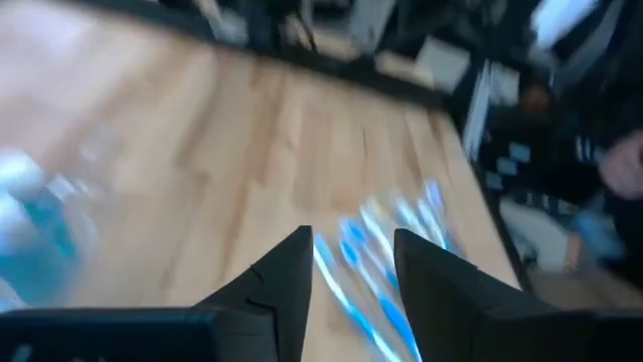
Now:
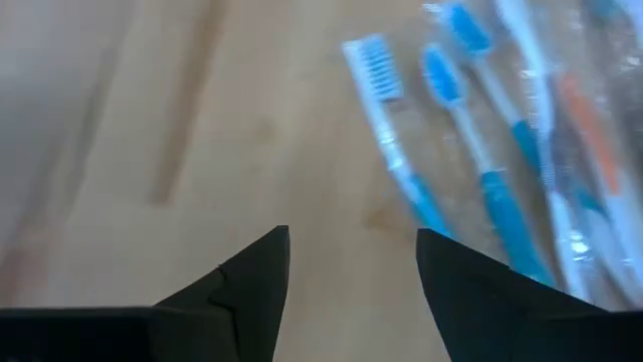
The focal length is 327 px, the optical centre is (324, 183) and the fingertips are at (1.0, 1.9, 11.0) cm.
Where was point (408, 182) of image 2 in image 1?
[346, 302]
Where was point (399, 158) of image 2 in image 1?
[339, 291]
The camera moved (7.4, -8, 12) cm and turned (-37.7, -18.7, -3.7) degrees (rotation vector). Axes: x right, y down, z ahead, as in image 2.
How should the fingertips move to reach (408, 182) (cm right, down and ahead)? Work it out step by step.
Match in image 1: (346, 302)
Lens distortion: small
Corrected for the turn = (346, 302) rotated by (37.7, 18.7, 3.7) degrees = (461, 82)
Parallax in y = 82 - 182 = -100 px
Pixels from centre = 82 - 183 = -101 px
Depth = (focal length × move down - pixels from centre × move ahead) / parallax = (327 × (-8) - (-101) × 12) / (-100) = (-2616 - (-1212)) / (-100) = -1404 / (-100) = 14.0 cm
Right of the camera = (x - centre x) × depth / focal length = (408 - 324) × 14.0 / 327 = 3.6 cm
Down from the camera = (y - centre y) × depth / focal length = (182 - 183) × 14.0 / 327 = 0.0 cm
From the fingertips = (right, down, depth) - fingertips = (3.6, 0.0, 14.0) - (1.0, 1.9, 11.0) = (2.6, -1.9, 3.0) cm
Between the fingers? no
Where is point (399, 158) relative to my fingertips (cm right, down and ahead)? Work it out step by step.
Match in image 1: (339, 291)
Lens distortion: small
Corrected for the turn = (339, 291) rotated by (37.7, 18.7, 3.7) degrees = (456, 70)
Parallax in y = 70 - 158 = -88 px
Pixels from centre = 70 - 183 = -113 px
Depth = (focal length × move down - pixels from centre × move ahead) / parallax = (327 × (-8) - (-113) × 12) / (-88) = (-2616 - (-1356)) / (-88) = -1260 / (-88) = 14.3 cm
Right of the camera = (x - centre x) × depth / focal length = (399 - 324) × 14.3 / 327 = 3.3 cm
Down from the camera = (y - centre y) × depth / focal length = (158 - 183) × 14.3 / 327 = -1.1 cm
From the fingertips = (right, down, depth) - fingertips = (3.3, -1.1, 14.3) - (1.0, 1.9, 11.0) = (2.3, -3.0, 3.3) cm
Between the fingers? no
